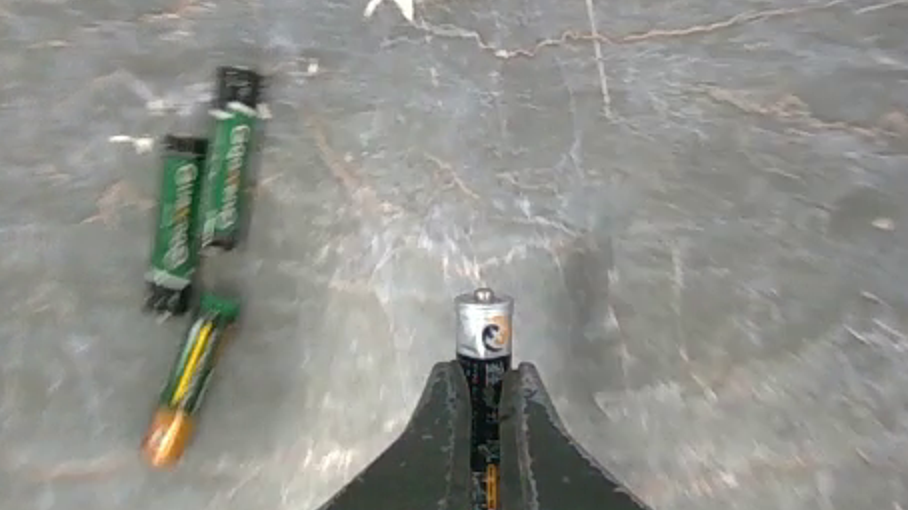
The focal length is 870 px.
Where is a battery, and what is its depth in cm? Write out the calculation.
Location: (171, 271)
Edge pixels: (166, 313), (187, 136)
Span in the image = sqrt((187 - 166)^2 + (313 - 136)^2) = 178 px
Actual span: about 4.2 cm
Depth = focal length * actual span / span in the image = 870 * 4.2 / 178 = 20.5 cm
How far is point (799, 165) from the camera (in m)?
0.20
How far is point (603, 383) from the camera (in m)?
0.20
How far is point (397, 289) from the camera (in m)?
0.21
